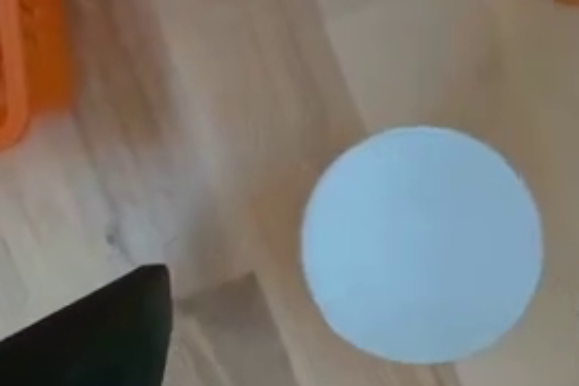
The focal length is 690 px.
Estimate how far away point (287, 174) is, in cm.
19.5
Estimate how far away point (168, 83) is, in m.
0.20
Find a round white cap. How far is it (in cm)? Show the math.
Pixel: (423, 225)
Endpoints: (302, 244), (541, 244)
Apparent size = 541 - 302 = 239 px
Actual size: about 4.4 cm
Depth = focal length * actual size / apparent size = 690 * 4.4 / 239 = 12.7 cm
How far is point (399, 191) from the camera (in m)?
0.13
